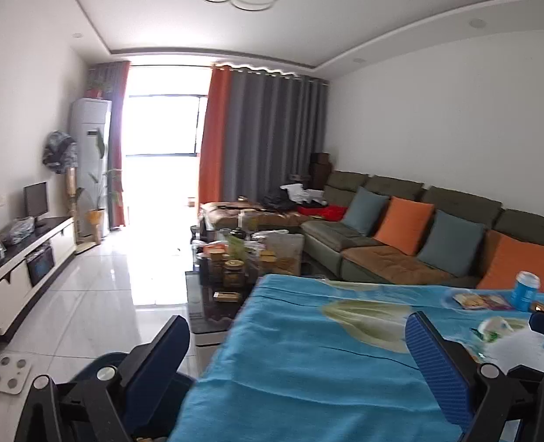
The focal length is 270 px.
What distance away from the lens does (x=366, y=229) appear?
7.693 ft

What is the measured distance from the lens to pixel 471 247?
1407mm

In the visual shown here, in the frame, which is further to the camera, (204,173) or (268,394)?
(204,173)

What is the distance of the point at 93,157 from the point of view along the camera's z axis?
2.856 m

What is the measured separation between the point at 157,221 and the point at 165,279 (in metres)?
2.077

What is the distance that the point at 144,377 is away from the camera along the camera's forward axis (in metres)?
0.073

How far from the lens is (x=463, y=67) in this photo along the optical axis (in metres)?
1.683

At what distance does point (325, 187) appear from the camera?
11.820 ft

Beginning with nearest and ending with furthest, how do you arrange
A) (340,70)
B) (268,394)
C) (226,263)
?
1. (268,394)
2. (226,263)
3. (340,70)

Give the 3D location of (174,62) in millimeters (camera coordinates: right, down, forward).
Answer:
(-1487, -2353, 3302)

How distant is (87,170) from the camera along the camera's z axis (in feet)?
9.227

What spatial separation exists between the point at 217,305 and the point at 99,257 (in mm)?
2211

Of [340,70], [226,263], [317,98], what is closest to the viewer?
[226,263]

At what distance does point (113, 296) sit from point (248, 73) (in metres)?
3.562

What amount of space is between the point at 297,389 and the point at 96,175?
3.652 meters

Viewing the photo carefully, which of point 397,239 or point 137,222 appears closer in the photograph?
point 397,239

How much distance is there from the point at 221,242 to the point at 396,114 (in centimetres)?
244.7

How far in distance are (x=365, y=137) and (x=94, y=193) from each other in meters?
3.618

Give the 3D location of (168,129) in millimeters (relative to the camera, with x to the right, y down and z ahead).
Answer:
(-1601, -1411, 3759)

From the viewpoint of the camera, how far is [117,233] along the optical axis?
333.7 centimetres

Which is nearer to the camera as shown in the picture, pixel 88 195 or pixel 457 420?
pixel 457 420

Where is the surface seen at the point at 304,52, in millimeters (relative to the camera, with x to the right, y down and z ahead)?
(394, -2329, 3149)

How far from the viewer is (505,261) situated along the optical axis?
3.747ft
